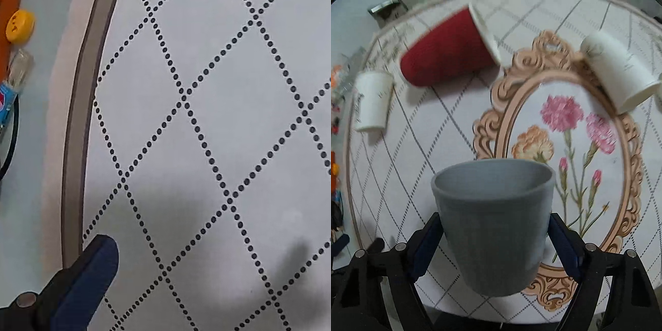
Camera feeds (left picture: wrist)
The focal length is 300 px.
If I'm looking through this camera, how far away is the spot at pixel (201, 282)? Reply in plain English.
From the lens, the spot at pixel (201, 282) is about 17 cm away.

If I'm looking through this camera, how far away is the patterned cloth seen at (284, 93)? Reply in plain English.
From the lens, the patterned cloth seen at (284, 93) is about 14 cm away.

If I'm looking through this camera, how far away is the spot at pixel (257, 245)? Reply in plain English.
From the lens, the spot at pixel (257, 245) is about 15 cm away.

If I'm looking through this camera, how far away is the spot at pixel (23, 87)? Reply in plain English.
From the lens, the spot at pixel (23, 87) is about 23 cm away.

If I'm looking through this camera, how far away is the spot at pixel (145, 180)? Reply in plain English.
From the lens, the spot at pixel (145, 180) is about 18 cm away.

